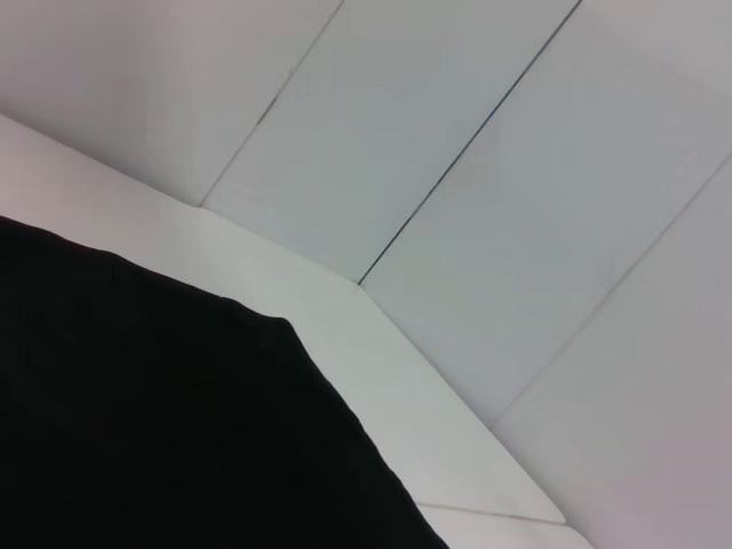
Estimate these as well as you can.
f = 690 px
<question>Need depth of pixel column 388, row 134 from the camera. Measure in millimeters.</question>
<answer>1145 mm</answer>
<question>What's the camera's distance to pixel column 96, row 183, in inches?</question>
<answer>33 in</answer>
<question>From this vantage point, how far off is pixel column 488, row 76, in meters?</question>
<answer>1.17 m</answer>
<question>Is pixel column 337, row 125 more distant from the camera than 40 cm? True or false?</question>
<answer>true</answer>
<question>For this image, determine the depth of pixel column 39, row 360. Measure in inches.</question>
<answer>18 in</answer>
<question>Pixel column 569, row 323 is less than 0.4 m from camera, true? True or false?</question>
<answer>false</answer>
